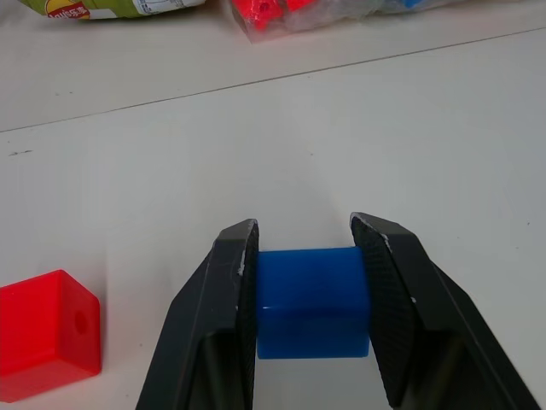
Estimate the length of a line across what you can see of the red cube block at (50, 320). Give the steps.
True size ≈ 3.9 cm
Edges: (50, 272), (50, 389)
Apparent size = 389 - 272 = 117 px
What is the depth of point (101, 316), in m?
0.128
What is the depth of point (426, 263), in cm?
6.7
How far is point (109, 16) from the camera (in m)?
0.262
